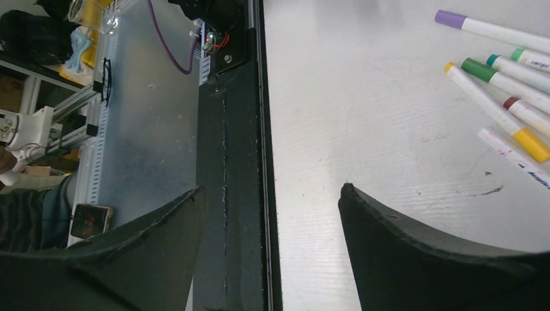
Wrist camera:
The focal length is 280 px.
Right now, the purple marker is 28cm from the gripper tips.
